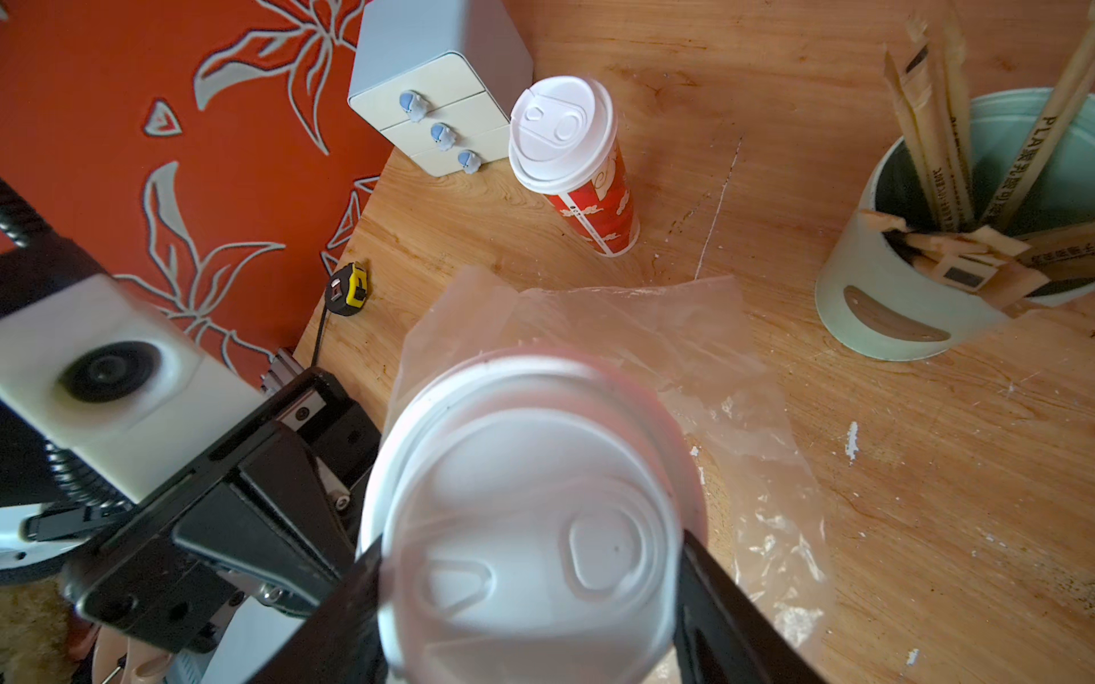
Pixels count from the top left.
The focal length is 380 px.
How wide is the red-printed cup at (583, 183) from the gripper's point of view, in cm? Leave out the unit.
8.5
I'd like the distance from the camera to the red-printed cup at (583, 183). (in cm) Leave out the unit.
29.6
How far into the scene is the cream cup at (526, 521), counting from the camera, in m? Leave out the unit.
0.091
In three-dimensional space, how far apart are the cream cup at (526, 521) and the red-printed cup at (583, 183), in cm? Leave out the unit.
25.6
